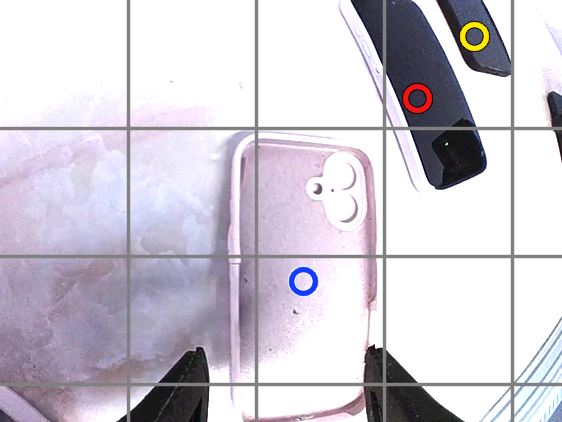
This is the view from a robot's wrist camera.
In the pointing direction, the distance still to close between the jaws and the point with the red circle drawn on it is 126 millimeters.
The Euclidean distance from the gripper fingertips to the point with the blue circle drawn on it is 61 millimeters.
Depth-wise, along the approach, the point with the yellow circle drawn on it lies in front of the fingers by 194 millimeters.
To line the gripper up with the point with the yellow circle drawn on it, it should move 173 millimeters right and 136 millimeters up.
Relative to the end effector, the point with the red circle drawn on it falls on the right.
